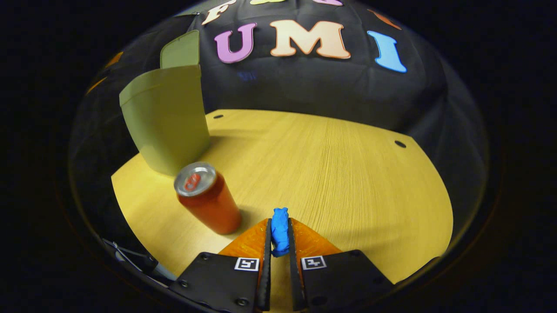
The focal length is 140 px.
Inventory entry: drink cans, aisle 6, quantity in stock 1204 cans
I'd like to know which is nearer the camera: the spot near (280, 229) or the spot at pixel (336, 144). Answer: The spot near (280, 229) is nearer.
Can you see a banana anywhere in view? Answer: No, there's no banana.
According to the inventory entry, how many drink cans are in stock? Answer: There are 1204 cans in stock.
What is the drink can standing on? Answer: The can is standing on a light wooden table.
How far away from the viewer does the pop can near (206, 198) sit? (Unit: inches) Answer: Roughly 5.0in from the viewpoint.
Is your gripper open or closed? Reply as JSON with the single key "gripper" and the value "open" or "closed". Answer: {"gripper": "closed"}
